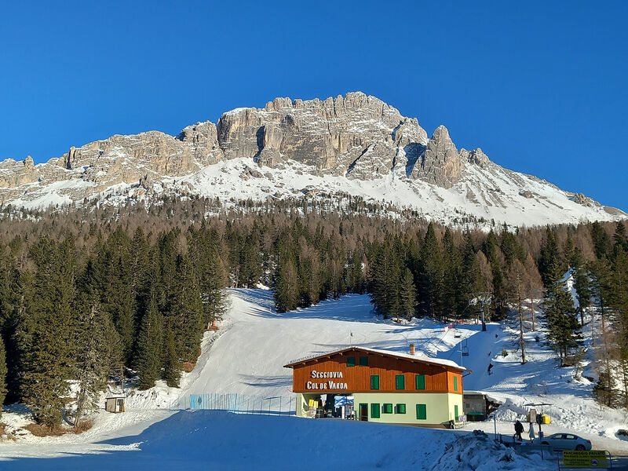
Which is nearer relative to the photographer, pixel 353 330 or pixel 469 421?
pixel 469 421

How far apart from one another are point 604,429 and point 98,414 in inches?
1889

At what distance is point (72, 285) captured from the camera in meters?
70.5

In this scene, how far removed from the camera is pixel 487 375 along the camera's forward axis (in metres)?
60.4

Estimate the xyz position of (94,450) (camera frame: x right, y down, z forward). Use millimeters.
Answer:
(-16273, 15923, 38500)

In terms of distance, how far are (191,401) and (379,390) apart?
82.4 ft

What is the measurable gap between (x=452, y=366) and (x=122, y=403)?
35.4m

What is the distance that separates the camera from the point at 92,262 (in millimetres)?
78062

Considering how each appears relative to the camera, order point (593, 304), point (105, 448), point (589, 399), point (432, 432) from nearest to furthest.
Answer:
point (432, 432) → point (105, 448) → point (589, 399) → point (593, 304)

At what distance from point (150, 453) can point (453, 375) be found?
84.1 feet

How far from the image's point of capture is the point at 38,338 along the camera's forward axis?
51250mm

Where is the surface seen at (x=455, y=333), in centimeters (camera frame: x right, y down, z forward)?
(2056, 1418, 7531)

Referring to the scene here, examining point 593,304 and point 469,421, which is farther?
point 593,304

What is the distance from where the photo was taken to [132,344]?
66.8 meters

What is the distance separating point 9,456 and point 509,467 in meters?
31.2

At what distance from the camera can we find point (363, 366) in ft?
153

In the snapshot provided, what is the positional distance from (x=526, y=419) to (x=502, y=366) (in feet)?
51.3

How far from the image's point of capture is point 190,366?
7138cm

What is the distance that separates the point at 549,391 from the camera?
51.1m

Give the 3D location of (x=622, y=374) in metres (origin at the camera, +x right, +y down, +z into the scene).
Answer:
(28.93, 12.98, 48.62)

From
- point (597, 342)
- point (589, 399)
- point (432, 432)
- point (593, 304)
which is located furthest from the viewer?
point (593, 304)

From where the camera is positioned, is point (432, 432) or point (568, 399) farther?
point (568, 399)

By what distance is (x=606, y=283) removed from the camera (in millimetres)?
62000
